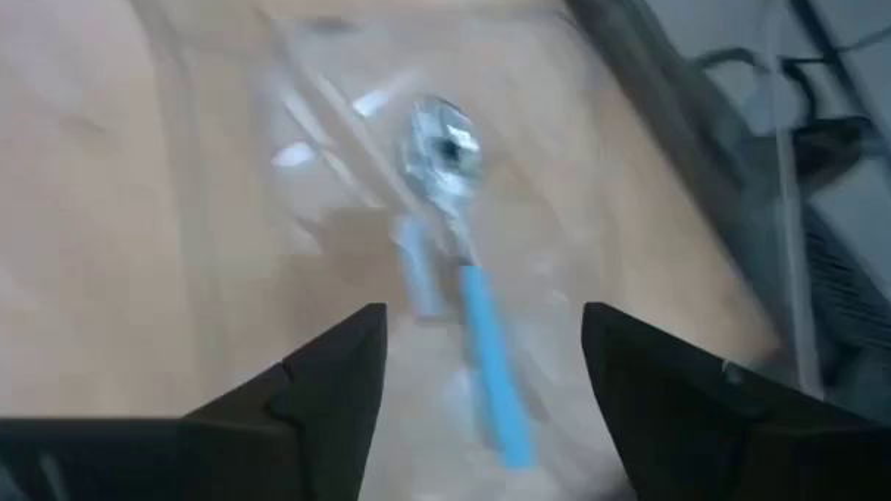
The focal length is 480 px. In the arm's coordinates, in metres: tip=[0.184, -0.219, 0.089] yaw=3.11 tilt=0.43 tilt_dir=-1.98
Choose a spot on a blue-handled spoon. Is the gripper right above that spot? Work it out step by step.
Blue-handled spoon: at (465, 279)
Where the gripper would land: (428, 290)
Offset right in the picture ≈ 0.016 m
Offset up in the picture ≈ 0.005 m
Picture right, in the arm's axes = (cos(yaw), sin(yaw)) = (cos(3.11), sin(3.11)) = (-1.000, 0.032)
Picture up, in the arm's axes = (-sin(yaw), cos(yaw)) = (-0.032, -1.000)
Move = offset right * picture right + offset up * picture up = 0.016 * (-1.000, 0.032) + 0.005 * (-0.032, -1.000) = (-0.016, -0.004) m
Target = tip + move = (0.184, -0.219) + (-0.016, -0.004) = (0.168, -0.223) m
Distance to move = sqrt((-0.016)^2 + (-0.004)^2) = 0.016 m
Lined up (within 0.02 m)? 0.016 < 0.02, so yes
